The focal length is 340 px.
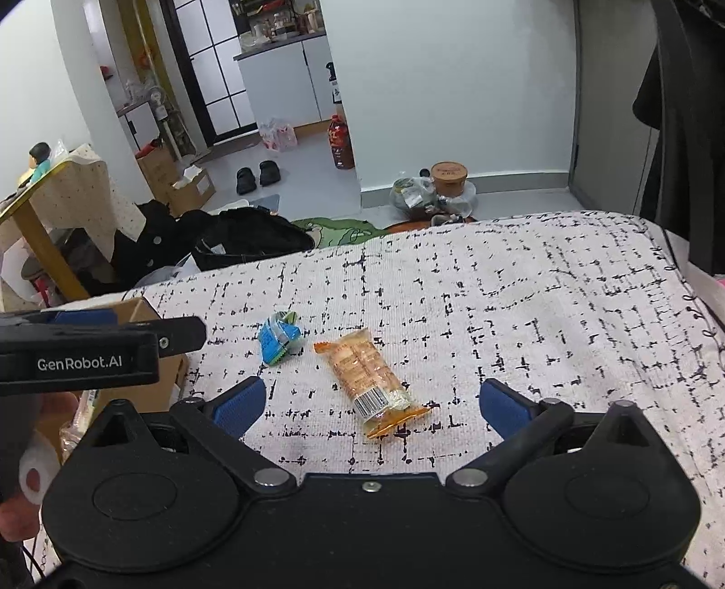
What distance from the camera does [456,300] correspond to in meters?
0.312

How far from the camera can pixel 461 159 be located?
4.135 ft

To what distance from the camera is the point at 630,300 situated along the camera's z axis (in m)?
0.257

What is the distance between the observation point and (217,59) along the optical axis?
2.153 m

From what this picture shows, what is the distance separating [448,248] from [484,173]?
1.101 meters

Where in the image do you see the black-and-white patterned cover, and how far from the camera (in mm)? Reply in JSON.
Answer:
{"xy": [521, 295], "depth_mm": 293}

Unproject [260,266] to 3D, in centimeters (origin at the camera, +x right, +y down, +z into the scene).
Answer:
(-14.1, -4.0, 41.7)

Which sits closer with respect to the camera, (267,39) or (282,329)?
(282,329)

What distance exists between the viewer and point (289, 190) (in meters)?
1.650

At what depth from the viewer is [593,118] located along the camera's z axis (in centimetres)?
93.2

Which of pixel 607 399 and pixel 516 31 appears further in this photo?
pixel 516 31

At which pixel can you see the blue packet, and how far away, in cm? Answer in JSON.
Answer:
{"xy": [279, 340], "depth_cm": 30.4}

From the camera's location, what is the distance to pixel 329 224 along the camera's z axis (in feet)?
4.343

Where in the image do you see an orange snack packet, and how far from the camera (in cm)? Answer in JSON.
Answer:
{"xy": [372, 381], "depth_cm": 25.2}

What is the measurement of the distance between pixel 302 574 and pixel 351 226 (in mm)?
1293

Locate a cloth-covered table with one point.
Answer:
(55, 200)

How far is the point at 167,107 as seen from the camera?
221.7cm

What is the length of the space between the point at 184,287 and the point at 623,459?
0.494m

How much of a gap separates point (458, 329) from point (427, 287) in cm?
5.8

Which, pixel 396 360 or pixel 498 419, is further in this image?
pixel 396 360

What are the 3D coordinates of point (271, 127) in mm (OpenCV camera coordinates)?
(-689, -1179, 2054)
